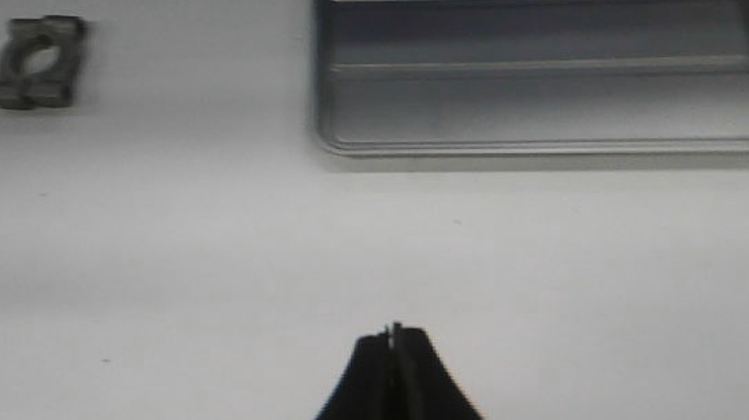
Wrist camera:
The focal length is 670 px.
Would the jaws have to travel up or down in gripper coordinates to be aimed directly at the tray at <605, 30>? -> up
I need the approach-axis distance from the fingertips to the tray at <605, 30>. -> ~0.270 m
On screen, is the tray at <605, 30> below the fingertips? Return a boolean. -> false
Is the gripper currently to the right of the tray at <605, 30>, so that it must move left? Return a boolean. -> false
